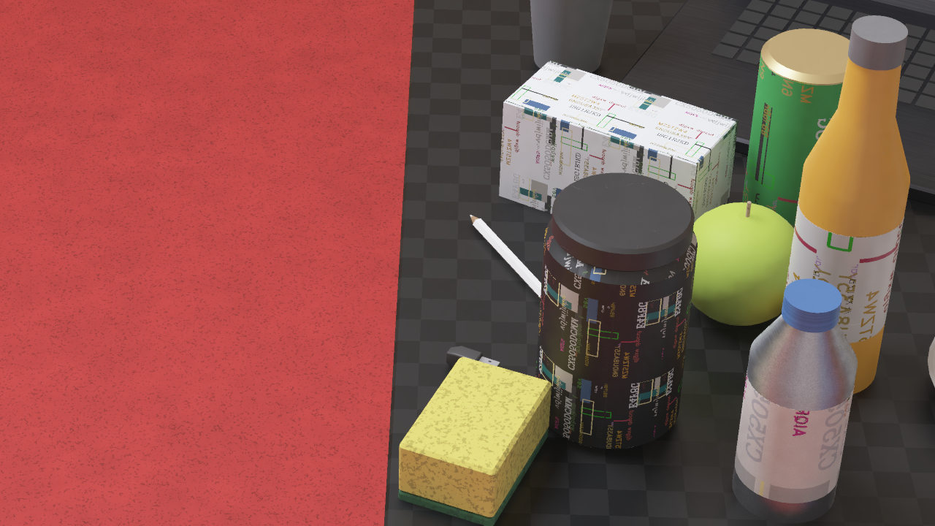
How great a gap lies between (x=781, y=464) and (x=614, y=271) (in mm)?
138

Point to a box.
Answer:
(609, 136)

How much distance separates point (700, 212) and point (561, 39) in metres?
0.225

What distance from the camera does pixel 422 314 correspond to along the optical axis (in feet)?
4.362

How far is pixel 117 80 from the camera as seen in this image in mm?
3229

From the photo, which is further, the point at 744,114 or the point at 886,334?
the point at 744,114

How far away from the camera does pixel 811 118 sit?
1352 mm

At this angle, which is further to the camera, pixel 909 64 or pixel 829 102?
pixel 909 64

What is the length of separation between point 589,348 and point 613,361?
0.050 ft

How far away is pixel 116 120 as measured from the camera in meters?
3.138

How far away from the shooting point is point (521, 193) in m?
1.425

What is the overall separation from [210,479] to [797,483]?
4.705 feet

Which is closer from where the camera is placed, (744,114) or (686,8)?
(744,114)

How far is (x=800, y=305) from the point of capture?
44.21 inches

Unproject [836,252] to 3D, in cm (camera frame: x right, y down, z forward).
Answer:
(20.8, -0.6, 121.8)

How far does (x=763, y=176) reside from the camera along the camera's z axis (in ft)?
4.566

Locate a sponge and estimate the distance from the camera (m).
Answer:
(474, 441), 1.172 m

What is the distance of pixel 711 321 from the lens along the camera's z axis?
1.332 meters

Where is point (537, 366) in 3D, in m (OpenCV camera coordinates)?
(0.040, 0.059, 1.238)
